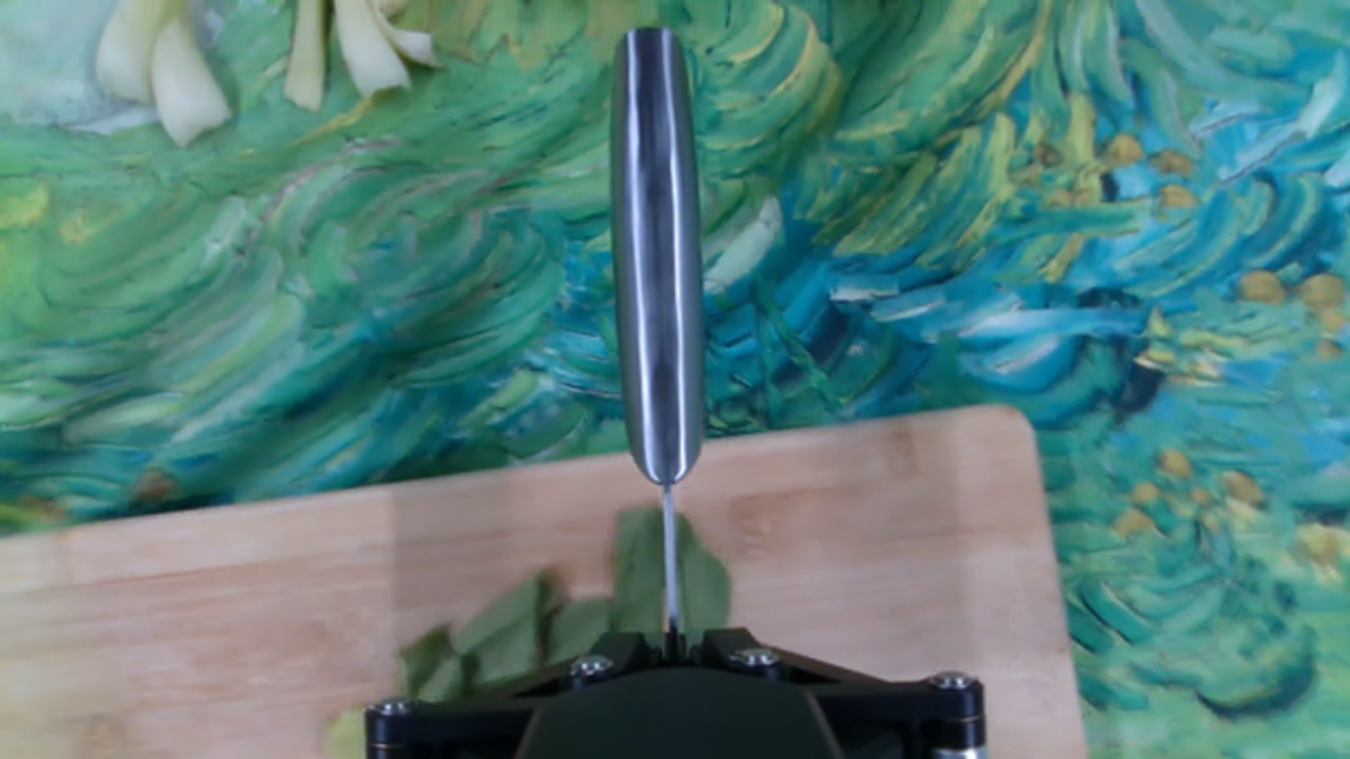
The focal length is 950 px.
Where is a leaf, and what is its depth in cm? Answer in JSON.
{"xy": [429, 650], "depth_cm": 29.0}
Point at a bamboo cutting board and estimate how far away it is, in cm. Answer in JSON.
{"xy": [207, 625], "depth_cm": 28.6}
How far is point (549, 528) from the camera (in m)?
0.300
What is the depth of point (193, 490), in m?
0.310
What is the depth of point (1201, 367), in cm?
32.9
